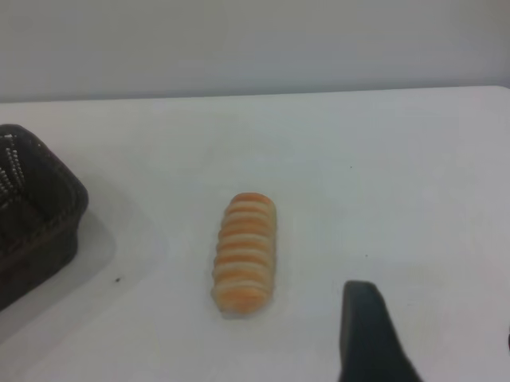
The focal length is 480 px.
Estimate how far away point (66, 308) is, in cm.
51.6
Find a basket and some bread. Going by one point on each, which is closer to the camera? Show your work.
Basket: at (43, 198), depth ≈ 56.4 cm
Bread: at (245, 262), depth ≈ 48.9 cm
Comparison: 48.9 < 56.4
Closer: bread
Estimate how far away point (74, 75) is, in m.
0.756
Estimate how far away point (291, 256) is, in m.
0.536
